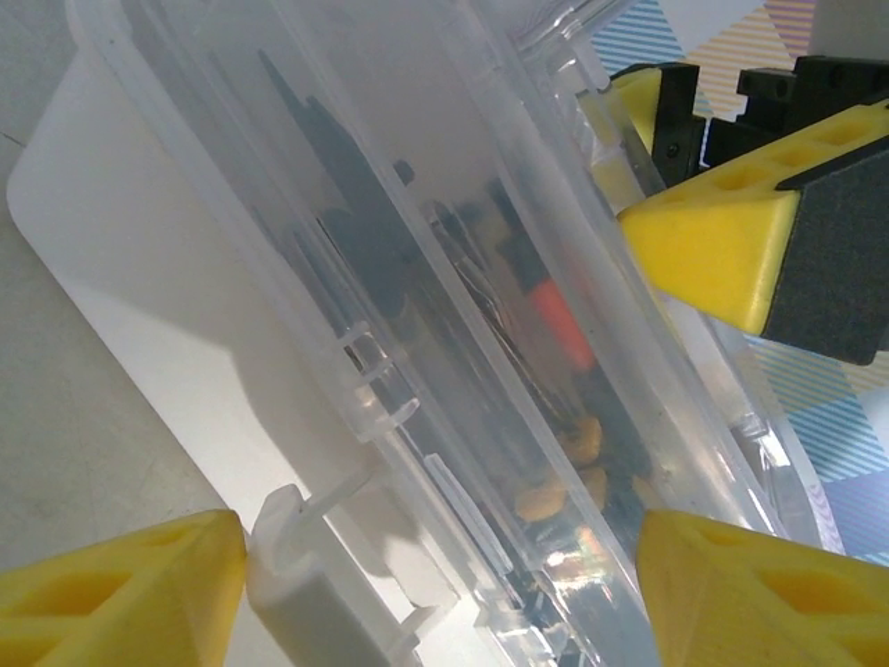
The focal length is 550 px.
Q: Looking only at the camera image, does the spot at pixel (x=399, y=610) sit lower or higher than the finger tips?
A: Lower
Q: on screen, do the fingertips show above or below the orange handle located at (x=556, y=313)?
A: Below
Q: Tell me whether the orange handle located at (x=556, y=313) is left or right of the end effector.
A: Right
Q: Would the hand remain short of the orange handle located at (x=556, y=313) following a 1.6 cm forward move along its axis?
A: Yep
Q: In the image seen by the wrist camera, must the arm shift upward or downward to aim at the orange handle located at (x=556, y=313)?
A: Up
